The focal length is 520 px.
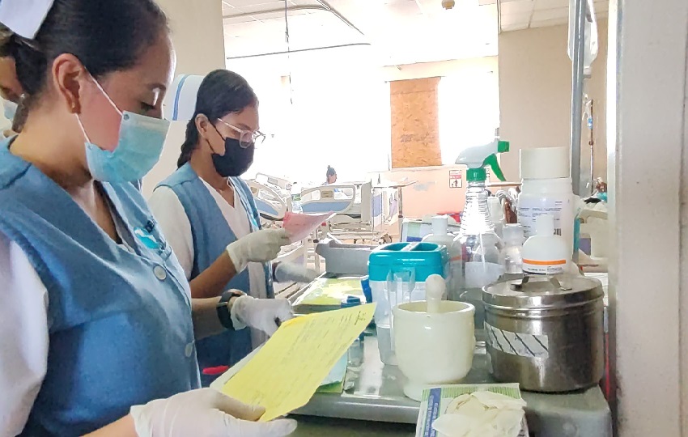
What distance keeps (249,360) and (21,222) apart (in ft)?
1.19

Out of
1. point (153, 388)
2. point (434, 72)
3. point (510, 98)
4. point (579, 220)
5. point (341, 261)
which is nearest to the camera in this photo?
point (153, 388)

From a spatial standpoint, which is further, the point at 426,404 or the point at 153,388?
the point at 153,388

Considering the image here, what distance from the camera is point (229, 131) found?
1560 mm

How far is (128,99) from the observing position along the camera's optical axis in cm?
82

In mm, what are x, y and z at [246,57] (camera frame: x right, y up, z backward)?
(-1180, 1943, -6344)

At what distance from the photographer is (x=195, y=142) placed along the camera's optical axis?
5.25ft

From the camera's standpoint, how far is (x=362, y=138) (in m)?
7.54

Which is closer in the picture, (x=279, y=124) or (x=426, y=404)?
(x=426, y=404)

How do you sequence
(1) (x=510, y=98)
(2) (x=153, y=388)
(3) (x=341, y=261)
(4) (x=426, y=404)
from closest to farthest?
(4) (x=426, y=404)
(2) (x=153, y=388)
(3) (x=341, y=261)
(1) (x=510, y=98)

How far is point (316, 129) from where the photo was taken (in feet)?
24.9

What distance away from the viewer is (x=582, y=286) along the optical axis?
0.66 m

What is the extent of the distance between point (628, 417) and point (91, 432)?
67 centimetres

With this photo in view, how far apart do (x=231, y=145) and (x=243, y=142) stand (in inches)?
1.5

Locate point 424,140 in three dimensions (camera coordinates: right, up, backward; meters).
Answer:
(1.12, 1.08, -7.27)

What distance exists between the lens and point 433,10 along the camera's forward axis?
15.5 ft

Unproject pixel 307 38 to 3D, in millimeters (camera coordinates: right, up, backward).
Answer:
(-385, 1925, -5605)

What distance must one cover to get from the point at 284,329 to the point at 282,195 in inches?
145

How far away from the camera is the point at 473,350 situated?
668 mm

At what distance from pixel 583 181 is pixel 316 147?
570cm

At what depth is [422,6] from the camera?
4.57 meters

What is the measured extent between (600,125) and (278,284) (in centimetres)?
343

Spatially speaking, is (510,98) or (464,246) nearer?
(464,246)
